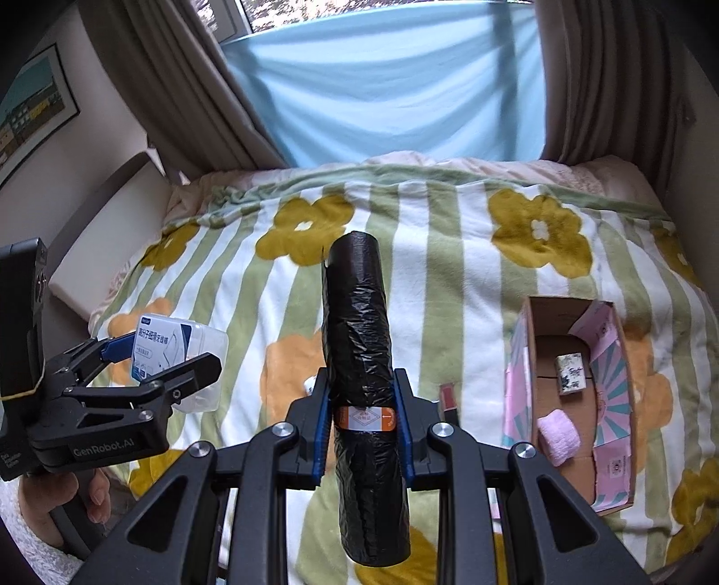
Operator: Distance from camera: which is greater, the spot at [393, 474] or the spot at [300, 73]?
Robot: spot at [300, 73]
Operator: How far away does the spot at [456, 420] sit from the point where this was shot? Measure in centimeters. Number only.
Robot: 34.5
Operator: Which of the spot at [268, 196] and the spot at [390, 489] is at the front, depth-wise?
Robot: spot at [390, 489]
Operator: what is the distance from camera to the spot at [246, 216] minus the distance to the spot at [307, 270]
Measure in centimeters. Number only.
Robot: 20.7
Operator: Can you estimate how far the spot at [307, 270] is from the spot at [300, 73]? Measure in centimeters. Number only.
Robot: 77.4
